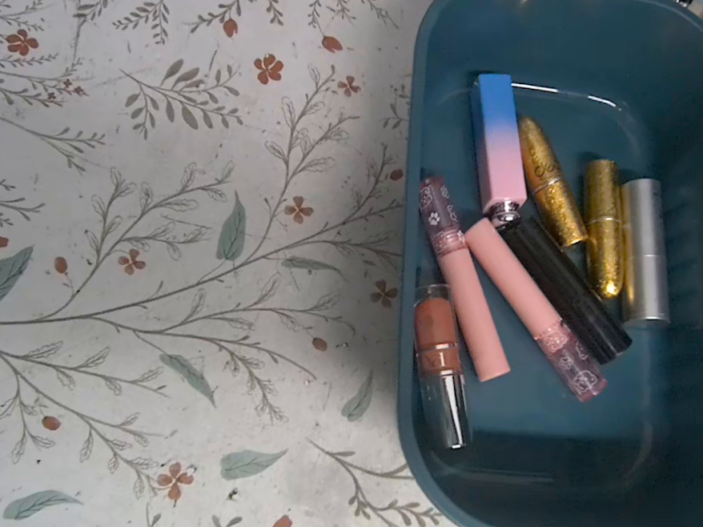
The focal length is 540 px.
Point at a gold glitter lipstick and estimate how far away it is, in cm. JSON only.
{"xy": [542, 169], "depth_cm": 29.0}
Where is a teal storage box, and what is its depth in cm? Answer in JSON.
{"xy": [638, 469], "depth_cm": 28.3}
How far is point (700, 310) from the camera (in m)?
0.273
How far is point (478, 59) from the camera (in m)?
0.302
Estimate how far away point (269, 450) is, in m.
0.263
